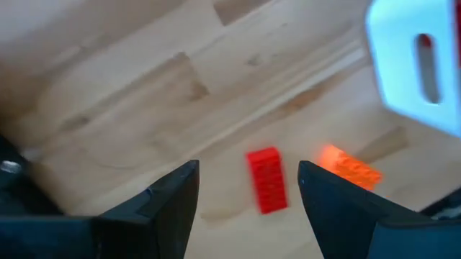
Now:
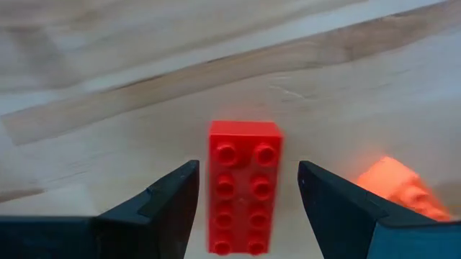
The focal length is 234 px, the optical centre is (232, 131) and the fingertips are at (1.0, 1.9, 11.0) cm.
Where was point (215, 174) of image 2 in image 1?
[257, 178]
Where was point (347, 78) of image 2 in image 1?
[301, 116]
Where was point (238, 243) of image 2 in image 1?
[274, 206]
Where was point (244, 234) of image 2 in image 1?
[276, 200]
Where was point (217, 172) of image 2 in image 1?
[257, 177]
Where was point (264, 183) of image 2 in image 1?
[279, 176]
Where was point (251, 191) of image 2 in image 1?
[275, 181]
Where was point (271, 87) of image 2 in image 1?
[268, 131]
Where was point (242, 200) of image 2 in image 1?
[272, 186]
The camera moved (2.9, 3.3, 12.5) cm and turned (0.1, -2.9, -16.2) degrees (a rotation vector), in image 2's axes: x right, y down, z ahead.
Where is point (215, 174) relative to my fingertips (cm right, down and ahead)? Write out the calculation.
Match in image 1: (257, 178)
Lens distortion: small
With the camera's turn undone = (257, 178) rotated by (-0.1, 2.9, 16.2) degrees = (255, 185)
Shift in x = 255 - 215 = 40 px
Pixels from centre = 255 - 232 = 23 px
Depth = (focal length · move right - pixels from centre · move ahead) / shift = (234 · 2.9 - 23 · 12.5) / 40 = (678.6 - 287.5) / 40 = 391.1 / 40 = 9.8 cm
Right of the camera = (x - centre x) · depth / focal length = (215 - 232) · 9.8 / 234 = -0.7 cm
Down from the camera = (y - centre y) · depth / focal length = (174 - 131) · 9.8 / 234 = 1.8 cm
From the fingertips = (right, down, depth) - fingertips = (-0.7, 1.8, 9.8) - (1.0, 1.9, 11.0) = (-1.7, -0.1, -1.2) cm
If I closed now, would that point be between the fingertips? yes
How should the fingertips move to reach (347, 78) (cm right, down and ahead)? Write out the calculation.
Match in image 1: (301, 116)
Lens distortion: small
With the camera's turn undone = (301, 116) rotated by (-0.1, 2.9, 16.2) degrees = (315, 138)
Shift in y = 138 - 78 = 60 px
Pixels from centre = 138 - 131 = 7 px
Depth = (focal length · move down - pixels from centre · move ahead) / shift = (234 · 3.3 - 7 · 12.5) / 60 = (772.2 - 87.5) / 60 = 684.7 / 60 = 11.4 cm
Right of the camera = (x - centre x) · depth / focal length = (347 - 232) · 11.4 / 234 = 5.6 cm
Down from the camera = (y - centre y) · depth / focal length = (78 - 131) · 11.4 / 234 = -2.6 cm
From the fingertips = (right, down, depth) - fingertips = (5.6, -2.6, 11.4) - (1.0, 1.9, 11.0) = (4.6, -4.5, 0.4) cm
If I closed now, would that point be between the fingertips? no
